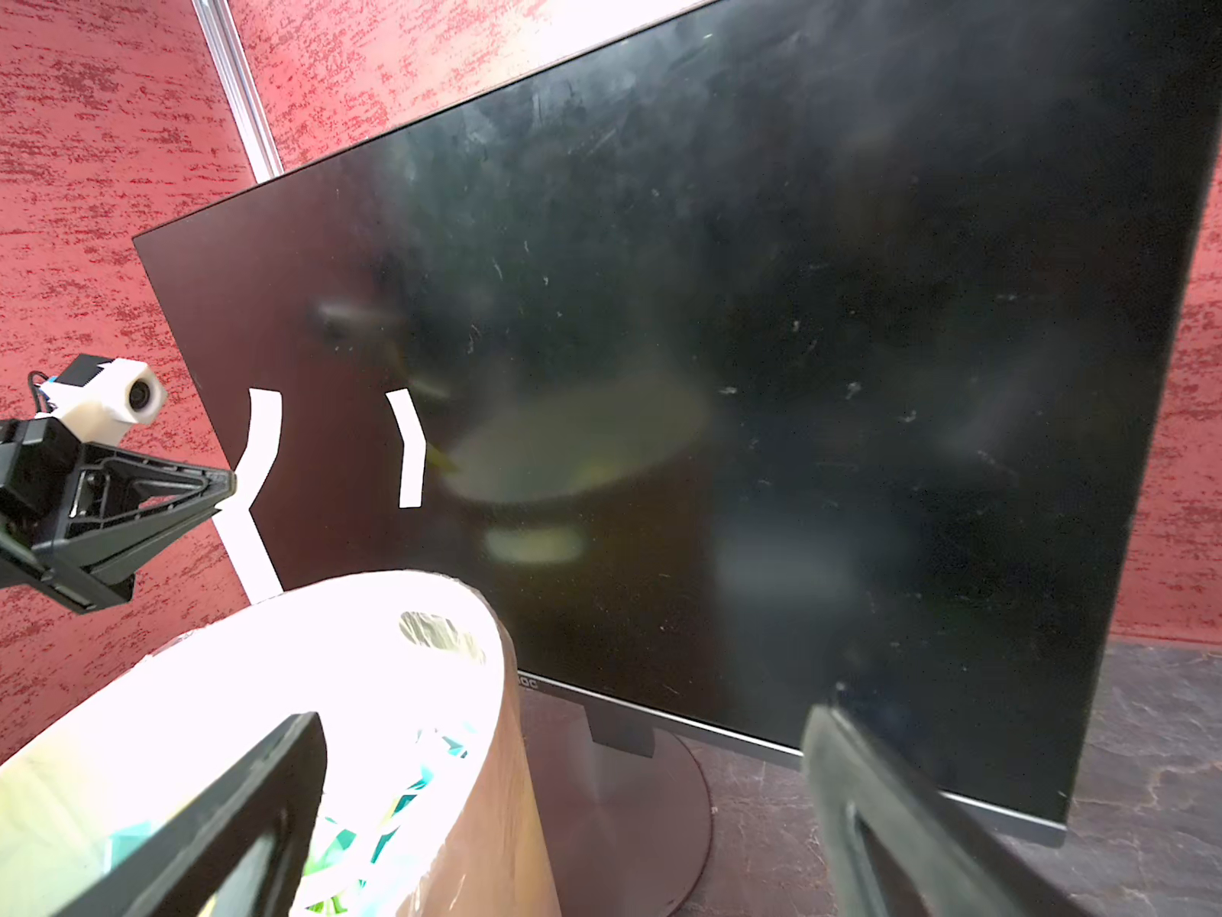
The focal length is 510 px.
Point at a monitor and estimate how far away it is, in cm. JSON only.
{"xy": [758, 288], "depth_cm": 21.6}
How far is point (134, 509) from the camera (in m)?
0.314
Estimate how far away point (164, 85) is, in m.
0.743
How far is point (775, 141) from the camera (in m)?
0.194
